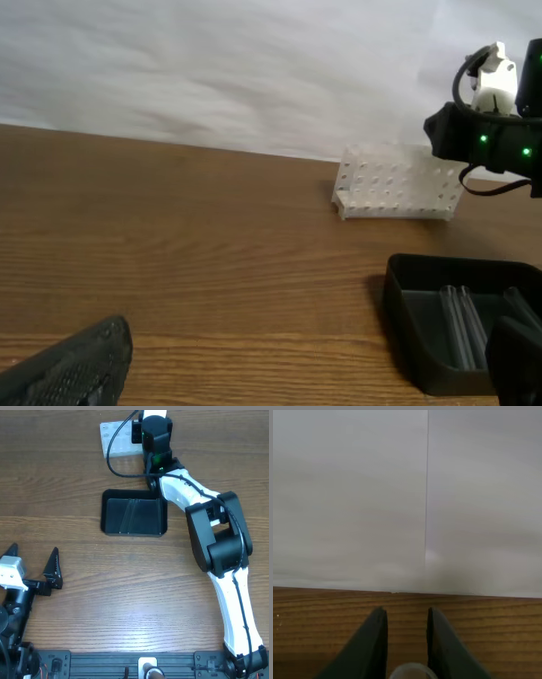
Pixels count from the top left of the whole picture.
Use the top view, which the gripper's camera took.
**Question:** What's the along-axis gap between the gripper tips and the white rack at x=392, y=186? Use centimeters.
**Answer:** around 39.0 centimeters

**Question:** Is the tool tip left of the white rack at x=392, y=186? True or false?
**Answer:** true

